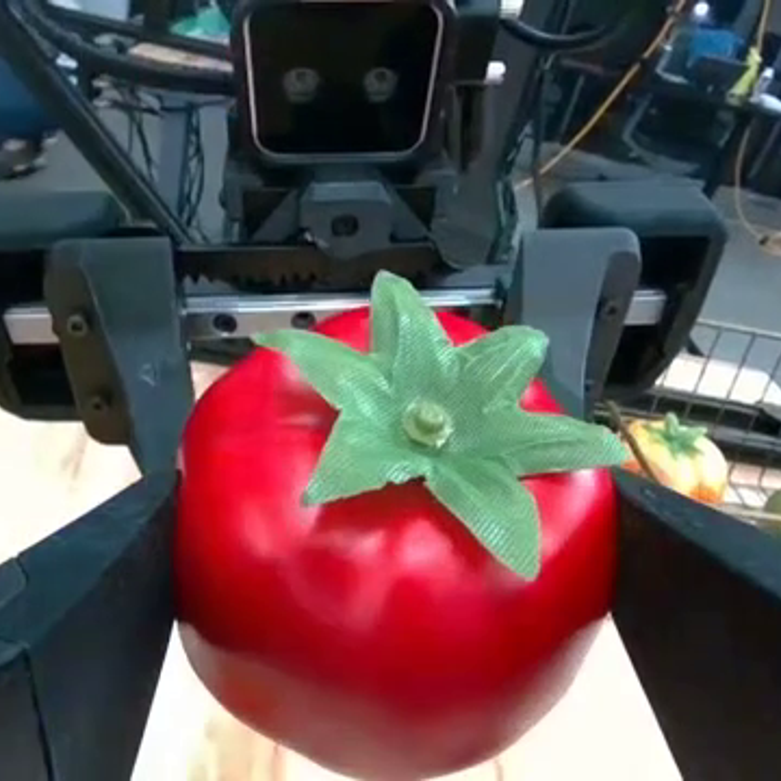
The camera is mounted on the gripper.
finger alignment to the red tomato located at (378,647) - Left by 6 millimetres, then down by 0 millimetres.
